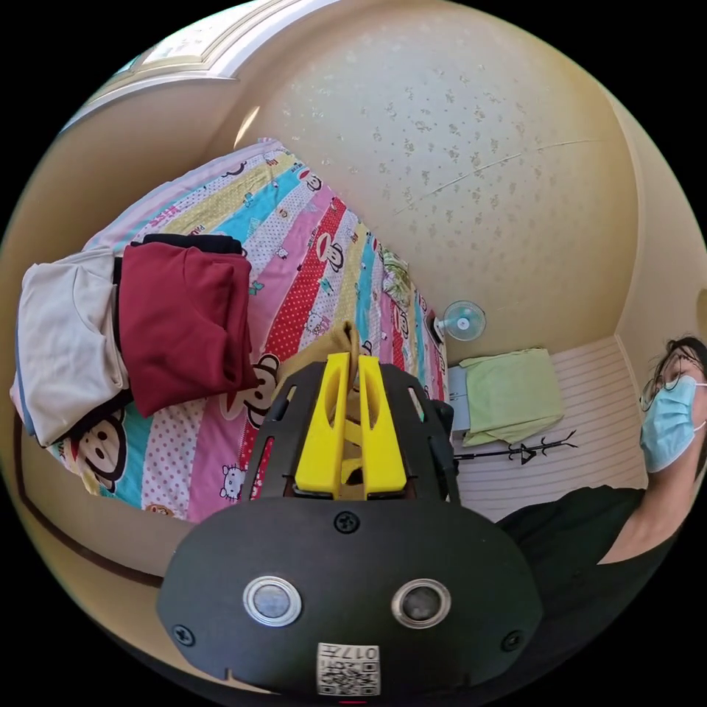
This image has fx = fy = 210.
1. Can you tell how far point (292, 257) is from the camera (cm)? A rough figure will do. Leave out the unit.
71
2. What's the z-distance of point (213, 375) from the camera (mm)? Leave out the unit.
280
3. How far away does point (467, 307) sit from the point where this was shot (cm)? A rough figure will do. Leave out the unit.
148
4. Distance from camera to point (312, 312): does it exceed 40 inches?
no
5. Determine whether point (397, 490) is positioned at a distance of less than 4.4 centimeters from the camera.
no
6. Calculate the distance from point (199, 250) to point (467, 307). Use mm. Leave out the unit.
1689
